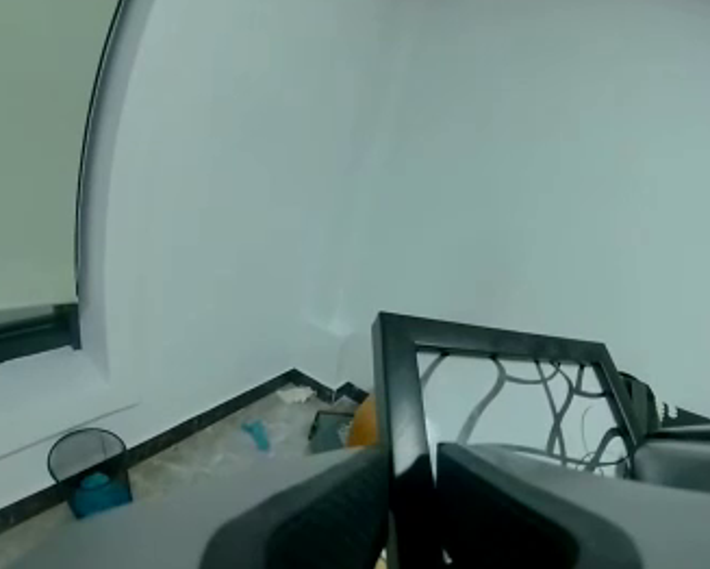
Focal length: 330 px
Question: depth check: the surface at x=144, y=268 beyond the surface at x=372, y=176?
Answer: No

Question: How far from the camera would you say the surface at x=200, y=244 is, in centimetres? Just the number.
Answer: 105

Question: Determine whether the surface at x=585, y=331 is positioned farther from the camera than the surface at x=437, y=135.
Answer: No

